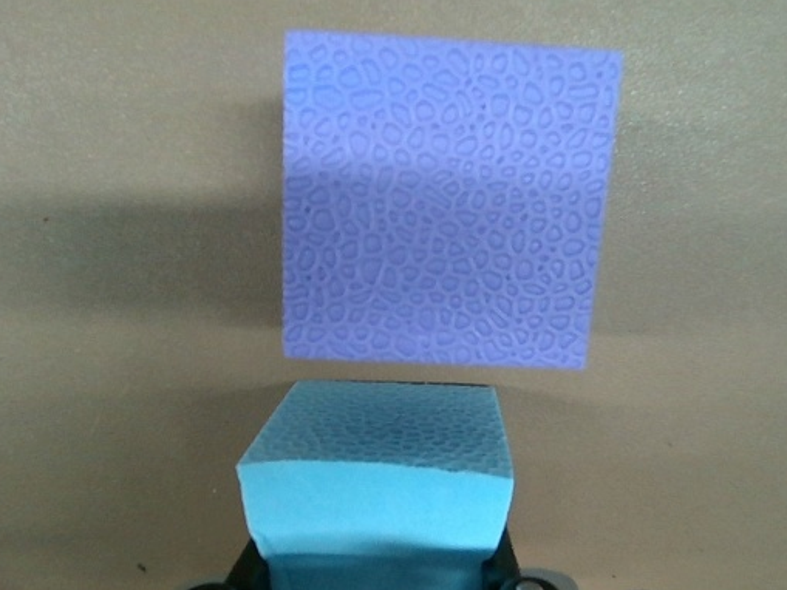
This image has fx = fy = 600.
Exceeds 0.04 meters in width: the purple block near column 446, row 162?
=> Yes.
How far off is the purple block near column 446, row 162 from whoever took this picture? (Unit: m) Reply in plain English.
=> Estimated at 0.102 meters.
